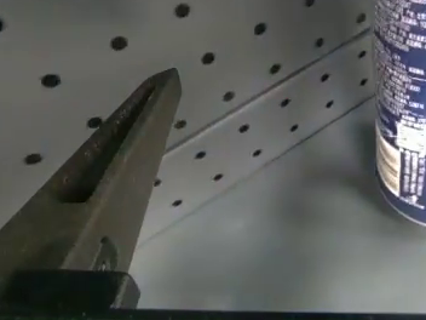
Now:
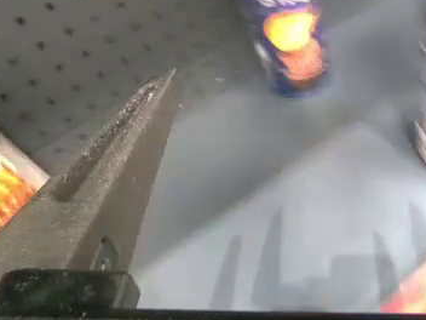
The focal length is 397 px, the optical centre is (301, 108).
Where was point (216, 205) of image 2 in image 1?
out of view
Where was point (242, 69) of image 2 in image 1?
[349, 107]
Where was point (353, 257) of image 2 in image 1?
out of view
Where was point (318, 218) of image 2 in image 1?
out of view
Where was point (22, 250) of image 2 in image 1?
on the gripper
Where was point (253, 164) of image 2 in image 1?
out of view
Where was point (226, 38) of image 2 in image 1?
[334, 53]
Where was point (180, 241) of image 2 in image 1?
out of view
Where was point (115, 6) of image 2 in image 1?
out of view
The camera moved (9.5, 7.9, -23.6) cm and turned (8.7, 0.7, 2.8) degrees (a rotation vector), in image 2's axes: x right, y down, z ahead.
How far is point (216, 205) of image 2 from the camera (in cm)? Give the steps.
In image 1: out of view, so can't triangulate
Estimated depth ≈ 34.2 cm
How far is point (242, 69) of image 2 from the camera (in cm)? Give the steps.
In image 1: (349, 107)
Lens distortion: small
Without the rotation = (349, 107) rotated by (-8.7, -0.7, -2.8) degrees = (346, 165)
Disparity in x = 346 − 242 = 104 px
Pixels from centre = 346 − 301 = 45 px
Depth = (focal length × move right − pixels from centre × move ahead) ÷ disparity = (397 × 9.5 − 45 × (-23.6)) ÷ 104 = (3771.5 − (-1062)) ÷ 104 = 4833.5 ÷ 104 = 46.5 cm
